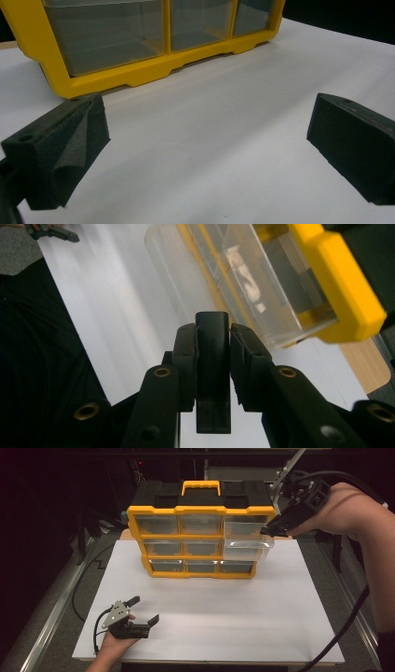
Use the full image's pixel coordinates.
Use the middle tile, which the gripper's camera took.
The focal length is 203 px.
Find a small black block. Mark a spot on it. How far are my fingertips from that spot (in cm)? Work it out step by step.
Where the fingertips would meet: at (213, 347), depth ~ 11.2 cm
Small black block: at (212, 364), depth ~ 9.7 cm
Forward = object depth - fingertip depth = 9.7 - 11.2 = -1.5 cm
Right of the fingertips ~ -0.1 cm
Down from the fingertips ~ 0.7 cm
Straight-line distance = sqrt(forward**2 + right**2 + down**2) = sqrt((-1.5)**2 + (-0.1)**2 + 0.7**2) = 1.7 cm
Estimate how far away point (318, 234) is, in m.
0.14
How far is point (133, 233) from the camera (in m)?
0.45
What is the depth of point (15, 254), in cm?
109.3
